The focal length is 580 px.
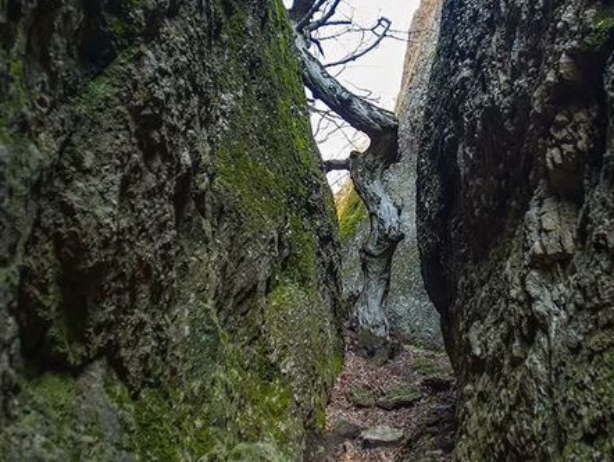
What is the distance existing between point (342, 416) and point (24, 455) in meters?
4.43

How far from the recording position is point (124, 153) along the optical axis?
10.4 ft

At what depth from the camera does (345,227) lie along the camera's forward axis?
14.9 m

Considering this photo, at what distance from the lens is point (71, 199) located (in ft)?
9.25

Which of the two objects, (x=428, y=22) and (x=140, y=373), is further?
(x=428, y=22)

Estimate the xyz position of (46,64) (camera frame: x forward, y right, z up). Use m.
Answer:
(2.72, -1.16, 0.75)

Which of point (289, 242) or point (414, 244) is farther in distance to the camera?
point (414, 244)

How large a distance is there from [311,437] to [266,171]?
262 cm

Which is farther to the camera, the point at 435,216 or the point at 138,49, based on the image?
the point at 435,216

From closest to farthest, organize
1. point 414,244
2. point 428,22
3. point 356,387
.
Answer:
point 356,387 → point 414,244 → point 428,22

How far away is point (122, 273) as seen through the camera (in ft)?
10.4

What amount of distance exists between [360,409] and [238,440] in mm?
2892

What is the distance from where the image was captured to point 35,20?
2574mm

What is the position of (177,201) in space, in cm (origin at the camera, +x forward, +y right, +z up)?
(390, -84, 20)

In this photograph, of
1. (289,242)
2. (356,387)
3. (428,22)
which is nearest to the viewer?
(289,242)

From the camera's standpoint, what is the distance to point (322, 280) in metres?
7.32

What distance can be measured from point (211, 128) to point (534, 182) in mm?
2564

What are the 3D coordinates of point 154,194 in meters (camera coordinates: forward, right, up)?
(3.51, -0.88, 0.22)

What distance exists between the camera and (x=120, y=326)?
3162 mm

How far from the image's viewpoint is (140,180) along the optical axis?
11.1 ft

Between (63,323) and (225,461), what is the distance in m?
1.26

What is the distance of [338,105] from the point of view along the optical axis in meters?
9.91

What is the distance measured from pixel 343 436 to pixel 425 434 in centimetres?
83
